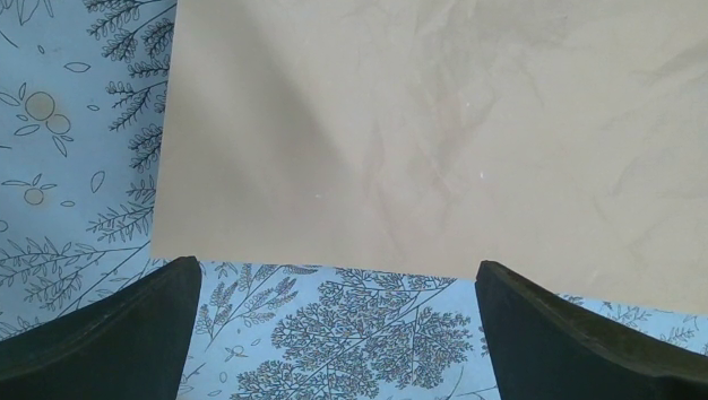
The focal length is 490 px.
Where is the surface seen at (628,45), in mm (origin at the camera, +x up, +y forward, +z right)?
(75, 237, 133)

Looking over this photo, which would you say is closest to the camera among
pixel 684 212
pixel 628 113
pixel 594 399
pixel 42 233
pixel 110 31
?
pixel 594 399

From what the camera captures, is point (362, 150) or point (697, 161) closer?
point (362, 150)

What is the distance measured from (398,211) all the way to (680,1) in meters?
0.168

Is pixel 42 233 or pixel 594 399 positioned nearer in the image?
pixel 594 399

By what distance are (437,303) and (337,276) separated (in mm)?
60

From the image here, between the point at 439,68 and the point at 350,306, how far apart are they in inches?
5.22

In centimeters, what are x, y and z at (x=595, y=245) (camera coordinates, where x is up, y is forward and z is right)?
(-2.6, 27.6, 13.7)

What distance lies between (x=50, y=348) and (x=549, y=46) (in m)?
0.231

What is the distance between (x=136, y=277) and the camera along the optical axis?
24.1 cm

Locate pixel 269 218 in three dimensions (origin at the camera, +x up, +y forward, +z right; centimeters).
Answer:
(-0.9, 24.0, -4.2)

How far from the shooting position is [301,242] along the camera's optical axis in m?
0.247

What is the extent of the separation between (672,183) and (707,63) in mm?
64

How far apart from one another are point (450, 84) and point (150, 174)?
0.481ft

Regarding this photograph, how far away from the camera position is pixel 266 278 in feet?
0.827

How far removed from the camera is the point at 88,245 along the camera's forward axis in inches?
9.11

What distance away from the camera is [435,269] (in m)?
0.265

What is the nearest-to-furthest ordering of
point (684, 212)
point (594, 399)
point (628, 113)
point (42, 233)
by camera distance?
1. point (594, 399)
2. point (42, 233)
3. point (628, 113)
4. point (684, 212)

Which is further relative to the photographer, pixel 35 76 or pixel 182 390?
pixel 182 390

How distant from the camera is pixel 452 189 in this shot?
0.819ft

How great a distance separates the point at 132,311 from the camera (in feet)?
0.329

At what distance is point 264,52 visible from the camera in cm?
21.3

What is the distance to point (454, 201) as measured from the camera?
0.828ft
